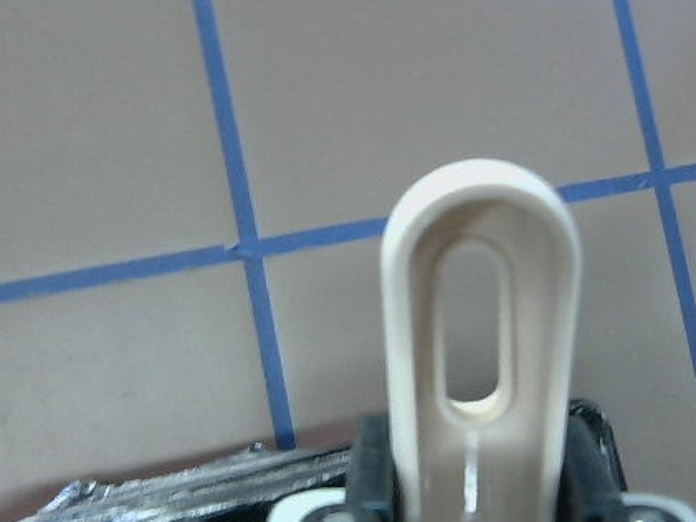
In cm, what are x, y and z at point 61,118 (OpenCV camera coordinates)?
(-14.2, -7.1, 40.4)

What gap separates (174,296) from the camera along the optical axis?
396mm

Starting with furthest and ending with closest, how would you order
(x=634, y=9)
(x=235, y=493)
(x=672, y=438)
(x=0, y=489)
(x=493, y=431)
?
(x=634, y=9), (x=672, y=438), (x=0, y=489), (x=235, y=493), (x=493, y=431)

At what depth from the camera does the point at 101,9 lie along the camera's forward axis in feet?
1.353

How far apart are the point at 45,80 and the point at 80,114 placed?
0.024 m

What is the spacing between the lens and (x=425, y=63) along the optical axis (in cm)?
42.1

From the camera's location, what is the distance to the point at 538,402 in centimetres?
13.8

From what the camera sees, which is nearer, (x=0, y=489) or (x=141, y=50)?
(x=0, y=489)

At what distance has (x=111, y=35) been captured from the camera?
411 millimetres

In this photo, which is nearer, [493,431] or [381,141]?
[493,431]

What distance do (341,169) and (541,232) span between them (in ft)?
0.947

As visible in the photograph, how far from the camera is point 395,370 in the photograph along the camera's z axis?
13.4 centimetres

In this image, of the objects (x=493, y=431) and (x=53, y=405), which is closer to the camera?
(x=493, y=431)

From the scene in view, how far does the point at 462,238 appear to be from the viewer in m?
0.134

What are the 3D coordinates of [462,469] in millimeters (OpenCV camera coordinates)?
(22, 40, 147)

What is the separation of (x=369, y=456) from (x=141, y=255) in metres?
0.284

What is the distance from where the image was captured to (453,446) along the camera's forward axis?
0.480 feet

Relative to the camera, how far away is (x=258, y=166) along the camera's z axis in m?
0.407

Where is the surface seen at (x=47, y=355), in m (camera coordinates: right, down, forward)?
(-0.145, 0.046, 0.389)

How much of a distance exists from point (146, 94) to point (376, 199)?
0.128m

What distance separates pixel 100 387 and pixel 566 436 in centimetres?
29.6

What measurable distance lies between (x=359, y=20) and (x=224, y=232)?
0.444ft

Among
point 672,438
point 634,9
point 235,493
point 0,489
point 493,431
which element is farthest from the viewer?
point 634,9
